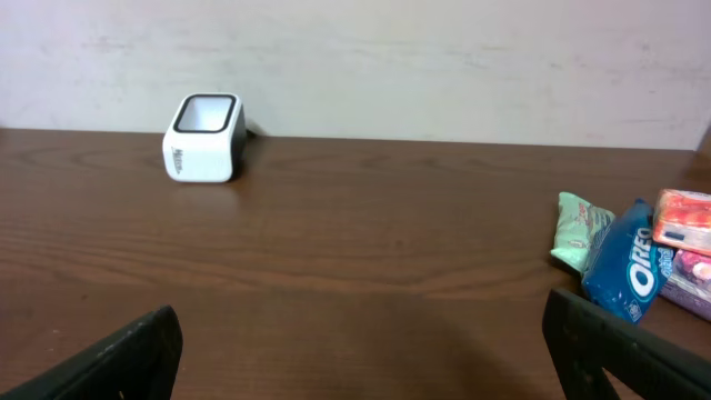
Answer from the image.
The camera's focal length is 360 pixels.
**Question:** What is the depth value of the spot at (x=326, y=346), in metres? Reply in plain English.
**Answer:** In camera coordinates, the spot at (x=326, y=346) has a depth of 0.277m.

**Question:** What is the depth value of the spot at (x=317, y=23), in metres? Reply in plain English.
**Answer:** In camera coordinates, the spot at (x=317, y=23) has a depth of 0.513m.

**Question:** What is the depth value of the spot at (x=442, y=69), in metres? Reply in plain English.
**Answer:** In camera coordinates, the spot at (x=442, y=69) has a depth of 0.538m.

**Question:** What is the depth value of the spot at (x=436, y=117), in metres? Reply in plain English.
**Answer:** In camera coordinates, the spot at (x=436, y=117) has a depth of 0.578m.

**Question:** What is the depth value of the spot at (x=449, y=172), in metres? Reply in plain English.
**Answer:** In camera coordinates, the spot at (x=449, y=172) has a depth of 0.517m.

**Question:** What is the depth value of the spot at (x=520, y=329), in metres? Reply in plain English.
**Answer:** In camera coordinates, the spot at (x=520, y=329) has a depth of 0.293m.

